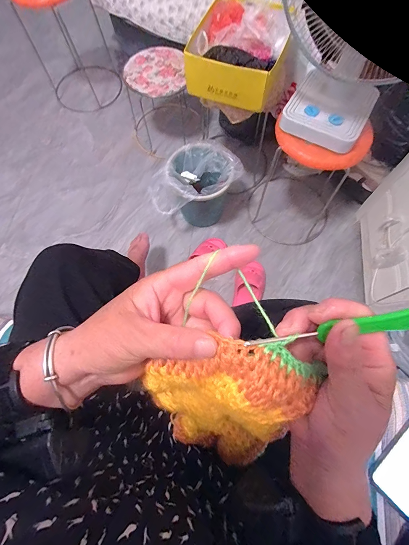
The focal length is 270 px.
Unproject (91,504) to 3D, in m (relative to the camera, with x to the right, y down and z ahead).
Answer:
(-0.077, 0.159, 0.183)

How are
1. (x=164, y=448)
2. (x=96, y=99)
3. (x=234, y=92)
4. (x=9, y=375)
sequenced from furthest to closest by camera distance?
(x=96, y=99)
(x=234, y=92)
(x=164, y=448)
(x=9, y=375)

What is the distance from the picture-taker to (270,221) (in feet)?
3.947

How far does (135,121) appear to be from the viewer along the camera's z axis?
142.5cm

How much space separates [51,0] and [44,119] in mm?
507

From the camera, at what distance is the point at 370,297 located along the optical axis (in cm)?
98.8

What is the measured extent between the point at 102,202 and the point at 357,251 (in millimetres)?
1155

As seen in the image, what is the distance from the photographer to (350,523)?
0.593 ft

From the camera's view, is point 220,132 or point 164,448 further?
point 220,132

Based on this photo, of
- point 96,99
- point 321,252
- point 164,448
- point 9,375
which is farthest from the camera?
point 96,99

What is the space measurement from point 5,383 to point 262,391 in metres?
0.190

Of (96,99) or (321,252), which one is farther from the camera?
(96,99)

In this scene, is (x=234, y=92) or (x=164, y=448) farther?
(x=234, y=92)

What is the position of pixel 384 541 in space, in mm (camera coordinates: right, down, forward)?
(265, 396, 384)

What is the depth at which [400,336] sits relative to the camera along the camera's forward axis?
0.795m

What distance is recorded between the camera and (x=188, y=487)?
0.854ft

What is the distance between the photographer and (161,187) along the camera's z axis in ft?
3.288

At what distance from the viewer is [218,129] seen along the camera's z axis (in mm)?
1456

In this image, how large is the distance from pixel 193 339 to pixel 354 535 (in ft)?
0.582

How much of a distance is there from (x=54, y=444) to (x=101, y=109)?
1749 millimetres

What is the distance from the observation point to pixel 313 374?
0.177 metres

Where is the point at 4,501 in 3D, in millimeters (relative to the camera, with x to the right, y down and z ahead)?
(-124, 143, 167)

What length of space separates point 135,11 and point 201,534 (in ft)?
6.170
